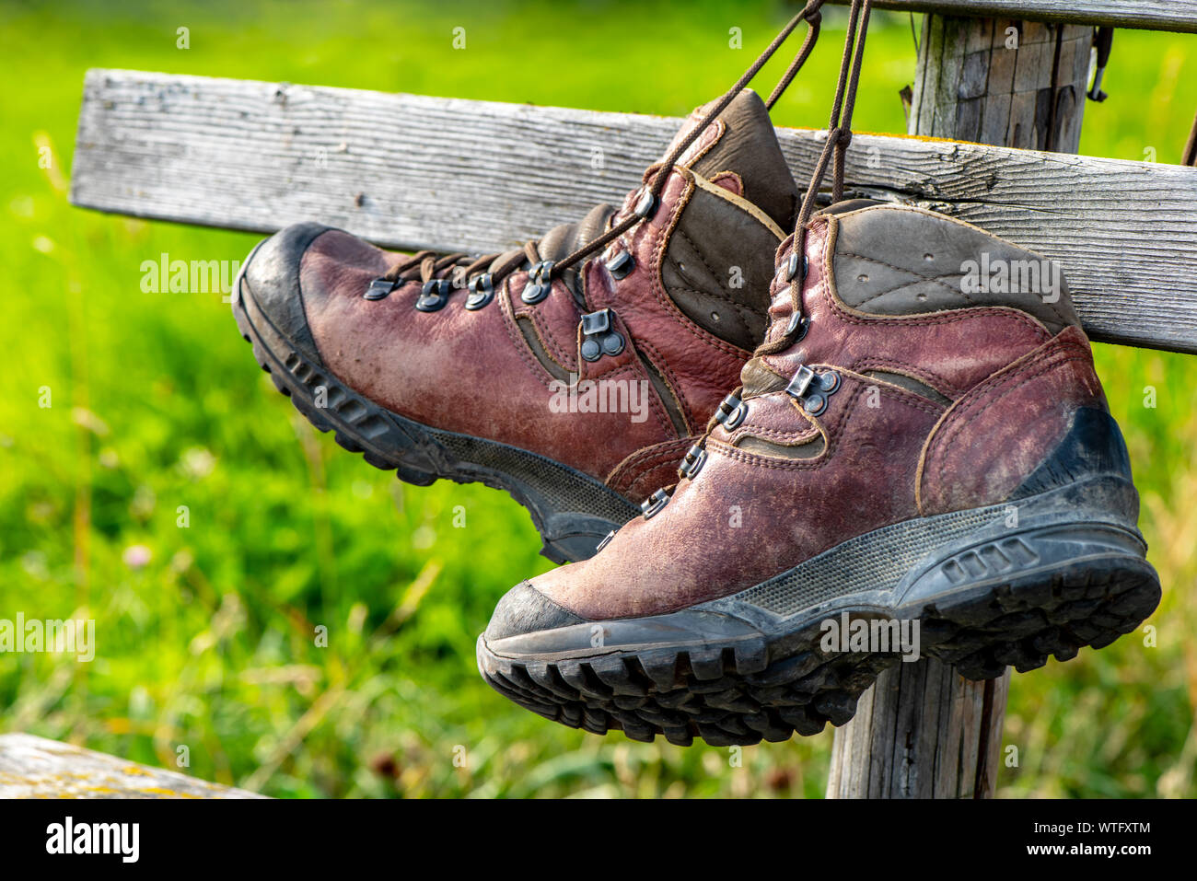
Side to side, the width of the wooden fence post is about 3 inches.
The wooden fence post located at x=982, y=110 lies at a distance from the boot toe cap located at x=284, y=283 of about 14 inches.
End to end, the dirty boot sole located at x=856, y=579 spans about 11 inches.
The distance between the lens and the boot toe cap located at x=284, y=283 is 33 inches.
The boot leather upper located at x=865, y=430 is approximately 4 inches in width.
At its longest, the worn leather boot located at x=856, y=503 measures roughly 11 inches.
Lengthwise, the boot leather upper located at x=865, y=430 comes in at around 11 inches.
